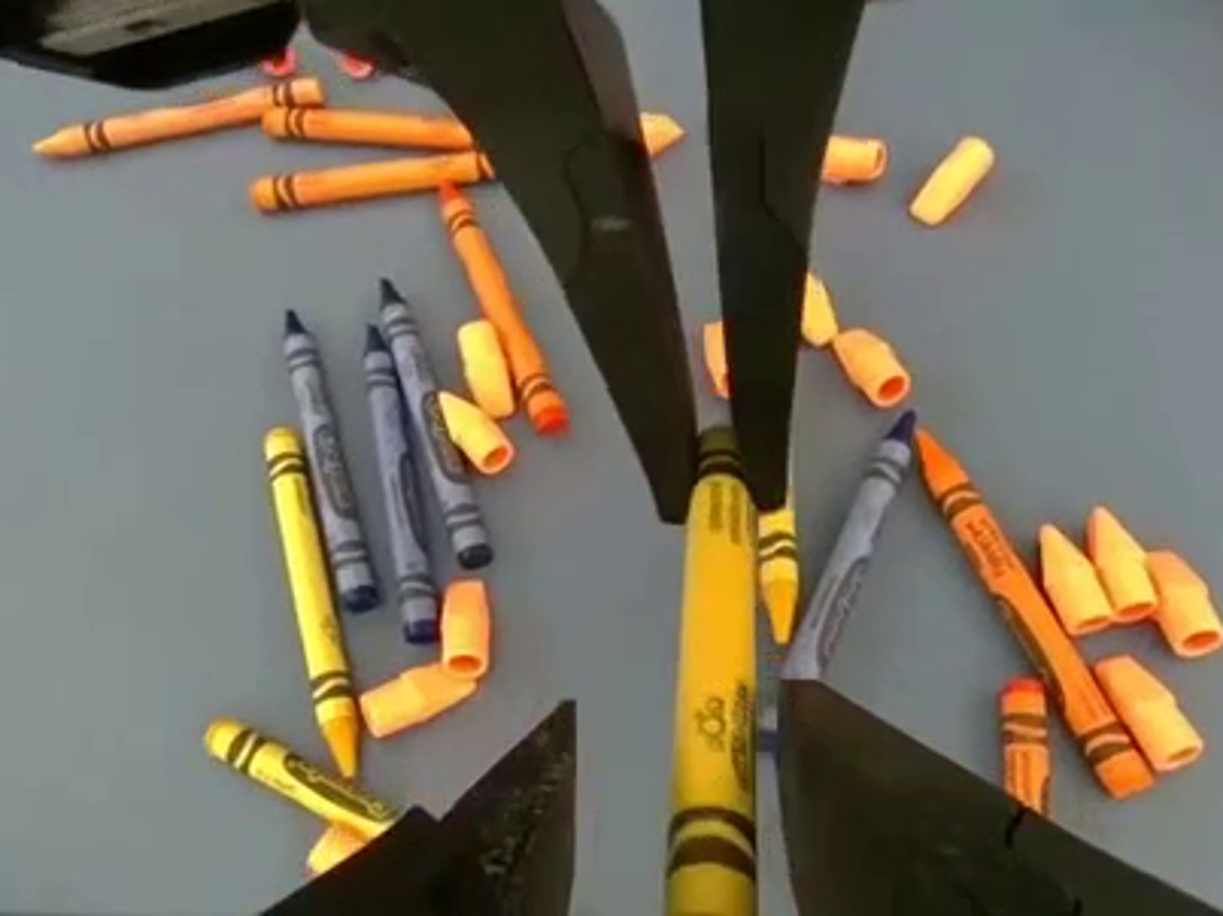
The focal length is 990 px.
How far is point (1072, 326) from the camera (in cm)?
25.0
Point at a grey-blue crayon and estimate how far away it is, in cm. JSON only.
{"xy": [447, 468], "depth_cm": 24.1}
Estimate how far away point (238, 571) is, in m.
0.242
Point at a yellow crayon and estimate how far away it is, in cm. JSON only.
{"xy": [711, 832], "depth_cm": 9.5}
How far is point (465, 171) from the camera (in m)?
0.287
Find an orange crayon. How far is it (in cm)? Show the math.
Position in the image: (1115, 759)
Edges: (916, 433), (1135, 793)
Apparent size = √((1135 - 916)² + (793 - 433)²) = 421 px
True size ≈ 9.1 cm
Depth = focal length × true size / apparent size = 990 × 9.1 / 421 = 21.4 cm
